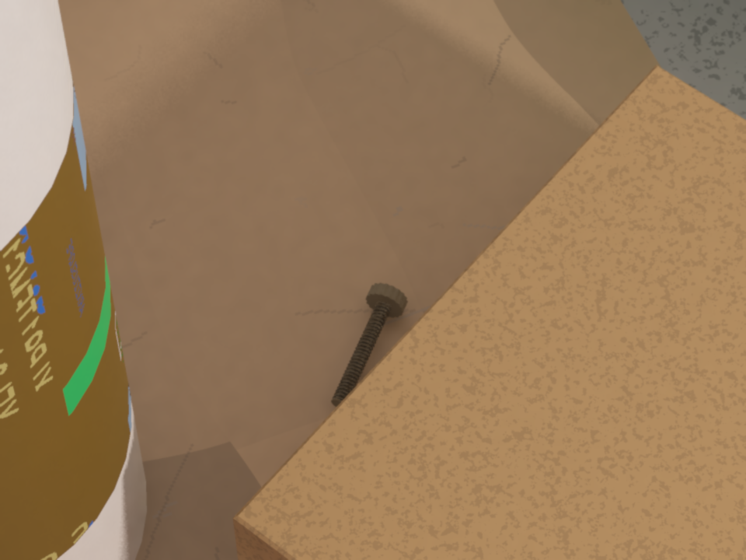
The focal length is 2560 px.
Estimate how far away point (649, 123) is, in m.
0.582
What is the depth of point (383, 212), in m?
0.631
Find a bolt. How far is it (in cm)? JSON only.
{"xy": [382, 308], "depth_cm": 60.9}
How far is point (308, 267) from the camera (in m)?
0.623
